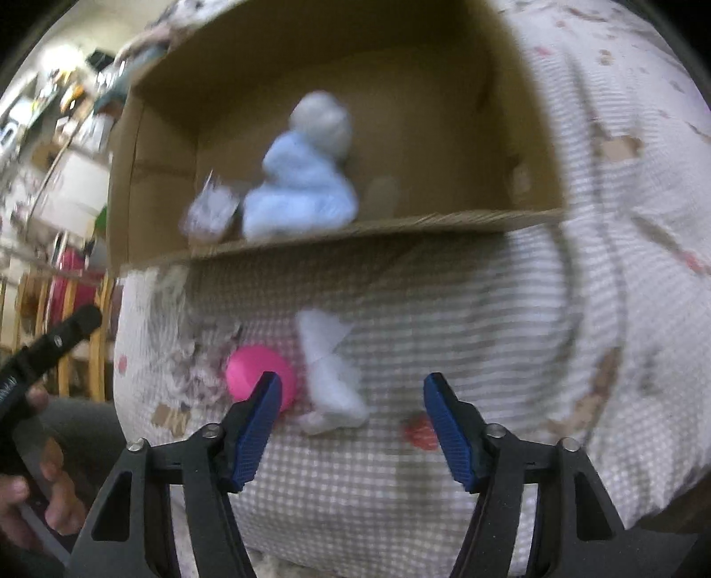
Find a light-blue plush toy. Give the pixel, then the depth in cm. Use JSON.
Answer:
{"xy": [302, 187], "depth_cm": 14.1}

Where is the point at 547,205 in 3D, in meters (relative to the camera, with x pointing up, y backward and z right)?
(0.040, -0.081, 0.075)

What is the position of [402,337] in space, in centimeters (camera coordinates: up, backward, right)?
(-1.6, -14.9, 2.7)

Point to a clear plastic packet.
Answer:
(209, 211)

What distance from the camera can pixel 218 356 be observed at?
177 millimetres

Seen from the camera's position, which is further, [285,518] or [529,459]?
[285,518]

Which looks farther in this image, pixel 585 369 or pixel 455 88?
pixel 455 88

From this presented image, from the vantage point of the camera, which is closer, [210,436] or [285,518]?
[210,436]

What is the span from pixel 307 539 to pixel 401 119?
0.305 metres

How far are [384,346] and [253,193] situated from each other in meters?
0.128

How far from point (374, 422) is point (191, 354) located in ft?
0.429

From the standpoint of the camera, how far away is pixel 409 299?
0.150 m

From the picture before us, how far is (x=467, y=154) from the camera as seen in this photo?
151mm

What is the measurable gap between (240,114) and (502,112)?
233 millimetres

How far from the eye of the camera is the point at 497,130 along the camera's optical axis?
0.120 m

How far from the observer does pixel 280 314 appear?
0.177 metres

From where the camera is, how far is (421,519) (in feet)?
0.388

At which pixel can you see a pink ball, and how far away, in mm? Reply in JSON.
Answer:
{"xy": [249, 366], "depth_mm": 151}

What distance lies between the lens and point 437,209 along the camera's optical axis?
160mm

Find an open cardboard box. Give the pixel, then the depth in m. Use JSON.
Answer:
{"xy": [147, 178], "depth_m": 0.174}

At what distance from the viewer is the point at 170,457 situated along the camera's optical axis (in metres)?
0.063
